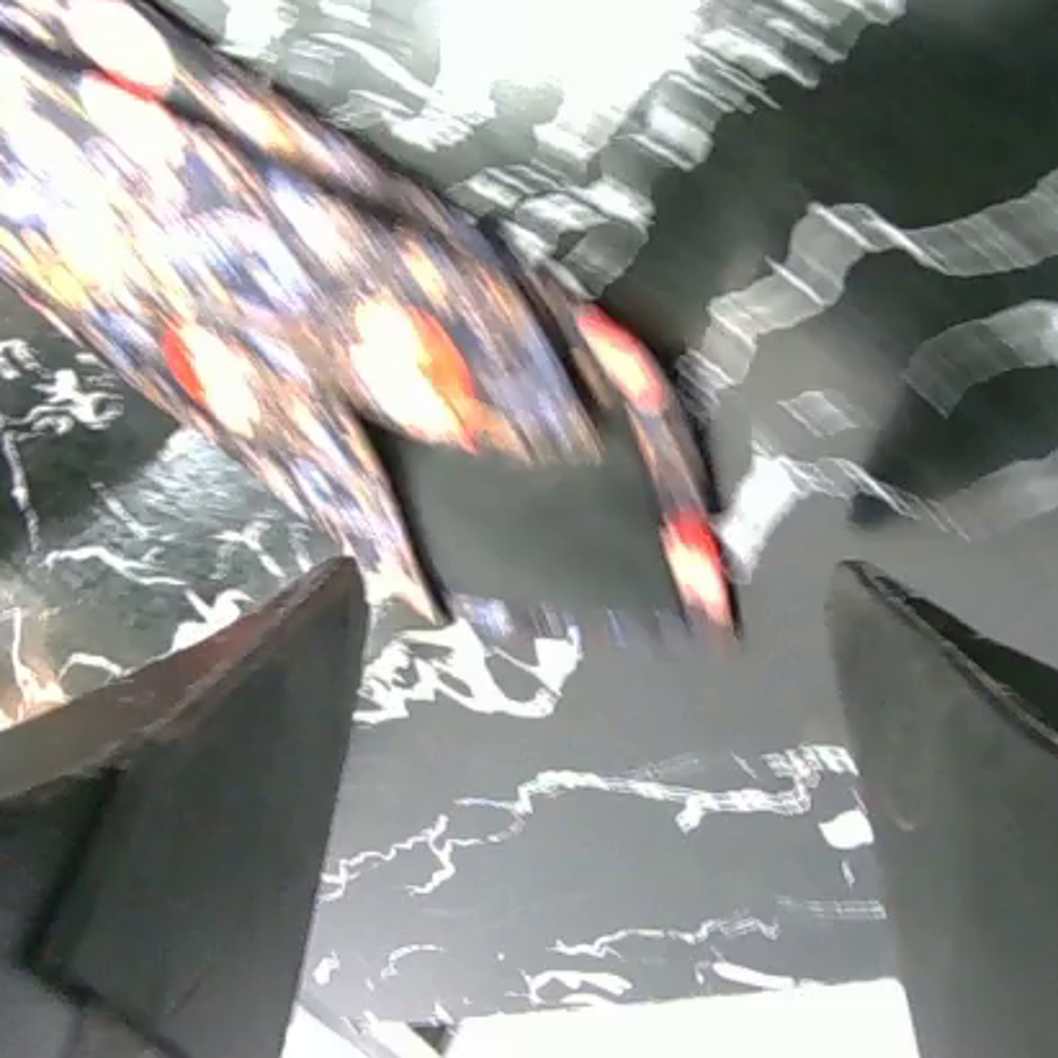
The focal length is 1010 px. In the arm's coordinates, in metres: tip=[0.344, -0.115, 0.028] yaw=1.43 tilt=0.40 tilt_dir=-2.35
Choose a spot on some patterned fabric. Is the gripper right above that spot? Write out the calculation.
Patterned fabric: at (284, 292)
Where the gripper would land: (642, 488)
Offset right in the picture ≈ -0.062 m
Offset up in the picture ≈ 0.026 m
Picture right, in the arm's axes = (cos(yaw), sin(yaw)) = (cos(1.43), sin(1.43)) = (0.140, 0.990)
Picture up, in the arm's axes = (-sin(yaw), cos(yaw)) = (-0.990, 0.140)
Move = offset right · picture right + offset up · picture up = -0.062 · (0.140, 0.990) + 0.026 · (-0.990, 0.140) = (-0.034, -0.058) m
Goal = tip + move = (0.344, -0.115) + (-0.034, -0.058) = (0.310, -0.173) m
Distance to move = √((-0.034)² + (-0.058)²) = 0.067 m
Lined up (within 0.02 m)? 0.067 ≥ 0.02, so no
